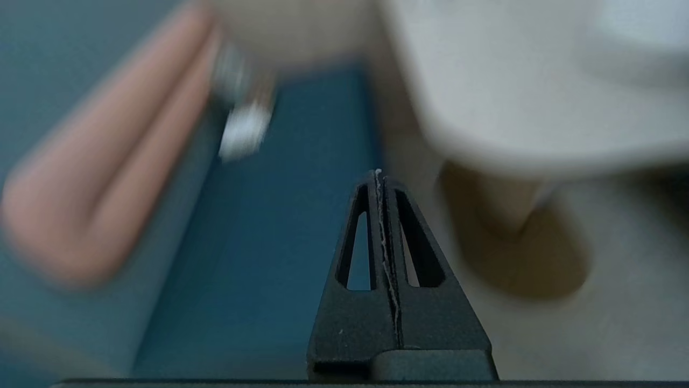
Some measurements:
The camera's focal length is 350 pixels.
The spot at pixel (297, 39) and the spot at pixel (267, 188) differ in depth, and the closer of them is the spot at pixel (267, 188).
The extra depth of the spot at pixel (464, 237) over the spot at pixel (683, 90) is seventy-nine centimetres.
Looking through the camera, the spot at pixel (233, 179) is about one hundred two centimetres away.
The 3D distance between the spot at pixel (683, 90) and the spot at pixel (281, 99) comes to one hundred ten centimetres.
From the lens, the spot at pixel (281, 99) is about one hundred twenty-nine centimetres away.
